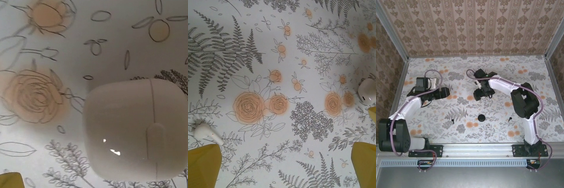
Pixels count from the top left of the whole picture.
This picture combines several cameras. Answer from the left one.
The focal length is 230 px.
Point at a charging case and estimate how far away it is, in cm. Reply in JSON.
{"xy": [137, 129], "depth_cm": 9.0}
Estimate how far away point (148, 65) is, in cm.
10.3
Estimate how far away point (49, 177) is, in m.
0.121
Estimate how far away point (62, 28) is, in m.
0.100
